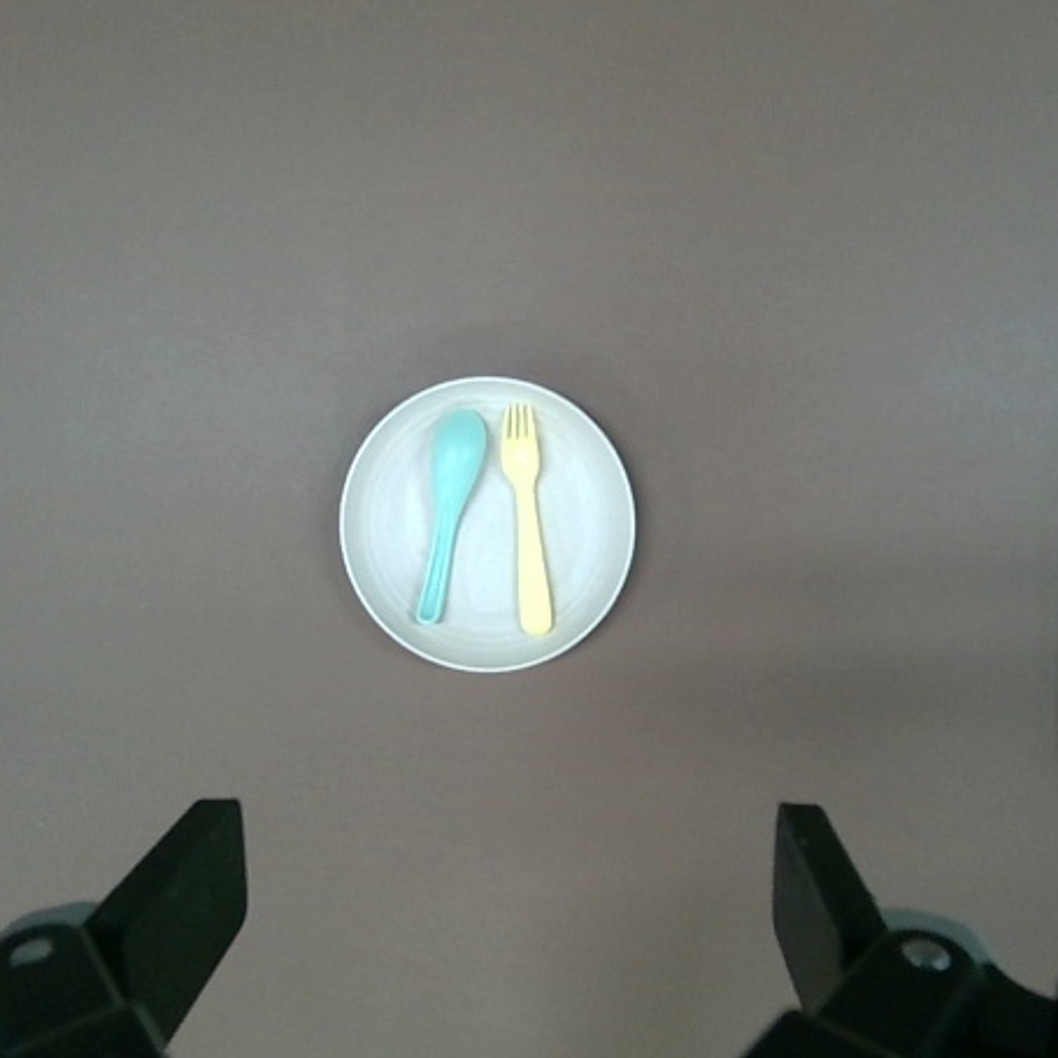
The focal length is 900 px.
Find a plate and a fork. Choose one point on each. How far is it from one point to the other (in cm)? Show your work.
Plate: pixel (596, 524), depth: about 62.9 cm
Fork: pixel (531, 524), depth: about 62.2 cm
Gap across the image: about 4.5 cm
Depth gap = 62.9 - 62.2 = 0.7 cm
Distance = sqrt(gap across the image^2 + depth gap^2) = sqrt(4.5^2 + 0.7^2) = 4.6 cm
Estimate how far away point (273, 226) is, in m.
0.621
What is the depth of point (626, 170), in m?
0.620
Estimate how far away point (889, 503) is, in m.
0.633
